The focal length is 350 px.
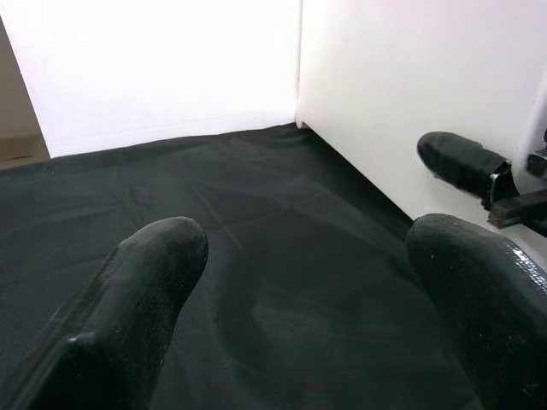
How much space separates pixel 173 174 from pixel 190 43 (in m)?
0.20

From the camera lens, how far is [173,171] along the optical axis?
16.99 inches

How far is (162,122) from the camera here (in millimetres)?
502

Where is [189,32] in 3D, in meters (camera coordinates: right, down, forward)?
(-0.122, -0.238, 0.477)

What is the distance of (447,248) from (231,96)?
0.49 meters

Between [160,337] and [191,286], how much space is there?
2.2cm

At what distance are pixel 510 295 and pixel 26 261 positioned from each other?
1.141 feet

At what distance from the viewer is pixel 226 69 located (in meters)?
0.51

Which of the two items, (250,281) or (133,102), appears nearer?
(250,281)

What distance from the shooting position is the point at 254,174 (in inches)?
16.97

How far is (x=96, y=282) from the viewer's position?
64 mm

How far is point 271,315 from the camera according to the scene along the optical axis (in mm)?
255

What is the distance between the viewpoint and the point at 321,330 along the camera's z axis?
0.24 metres

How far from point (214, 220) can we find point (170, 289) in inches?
10.80

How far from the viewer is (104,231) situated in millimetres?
334

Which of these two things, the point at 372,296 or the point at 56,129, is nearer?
the point at 372,296

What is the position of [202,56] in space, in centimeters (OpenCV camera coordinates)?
(-10.8, -21.1, 49.3)

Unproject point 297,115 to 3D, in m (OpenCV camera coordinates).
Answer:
(0.032, -0.147, 0.573)

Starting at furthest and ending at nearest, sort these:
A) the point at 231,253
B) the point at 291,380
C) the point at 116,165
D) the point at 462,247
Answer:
the point at 116,165
the point at 231,253
the point at 291,380
the point at 462,247

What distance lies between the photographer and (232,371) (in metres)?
0.22

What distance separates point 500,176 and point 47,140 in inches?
19.76

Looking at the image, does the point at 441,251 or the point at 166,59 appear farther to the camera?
the point at 166,59

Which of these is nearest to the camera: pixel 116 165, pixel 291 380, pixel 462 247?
pixel 462 247
